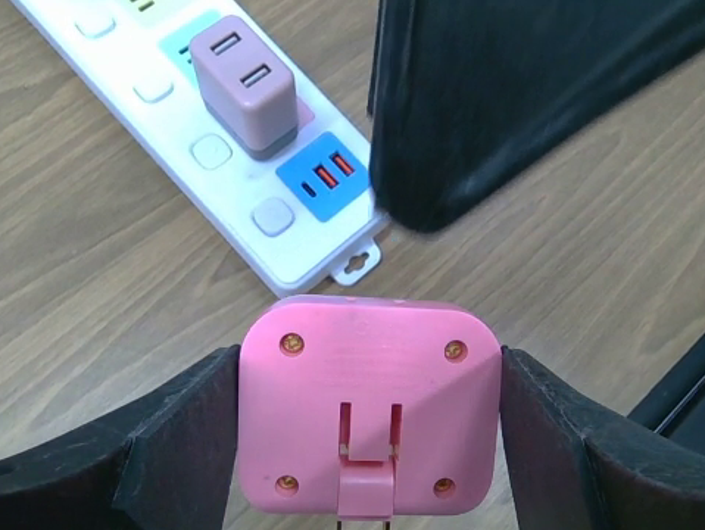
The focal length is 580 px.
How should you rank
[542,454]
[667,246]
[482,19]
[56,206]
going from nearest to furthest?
1. [482,19]
2. [542,454]
3. [56,206]
4. [667,246]

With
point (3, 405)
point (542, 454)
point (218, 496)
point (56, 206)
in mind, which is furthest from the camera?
point (56, 206)

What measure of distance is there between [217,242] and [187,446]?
18.7cm

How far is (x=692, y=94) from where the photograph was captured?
336 millimetres

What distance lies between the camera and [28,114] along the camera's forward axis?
295mm

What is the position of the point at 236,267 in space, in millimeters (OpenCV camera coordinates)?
(-55, 1, 282)

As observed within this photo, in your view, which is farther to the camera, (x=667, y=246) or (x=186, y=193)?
(x=667, y=246)

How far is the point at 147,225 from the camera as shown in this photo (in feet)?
0.93

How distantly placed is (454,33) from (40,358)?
0.25m

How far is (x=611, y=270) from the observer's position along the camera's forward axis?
299 millimetres

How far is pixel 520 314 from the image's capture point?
0.943 ft

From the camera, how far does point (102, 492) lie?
0.08 m

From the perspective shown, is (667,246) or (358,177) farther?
(667,246)

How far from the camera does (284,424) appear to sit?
0.14m

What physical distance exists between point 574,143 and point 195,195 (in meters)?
0.21

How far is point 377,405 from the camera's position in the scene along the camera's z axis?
0.14 metres

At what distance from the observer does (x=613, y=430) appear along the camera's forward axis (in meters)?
0.09

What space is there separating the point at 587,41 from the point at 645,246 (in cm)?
26.8

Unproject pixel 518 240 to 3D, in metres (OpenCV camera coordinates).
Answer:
(0.088, -0.013, 0.299)

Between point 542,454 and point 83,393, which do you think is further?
point 83,393

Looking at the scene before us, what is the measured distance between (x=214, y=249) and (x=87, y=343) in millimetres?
70

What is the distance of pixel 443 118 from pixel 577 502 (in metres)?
0.06

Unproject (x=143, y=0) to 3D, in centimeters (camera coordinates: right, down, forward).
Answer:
(-9.8, -12.4, 28.4)
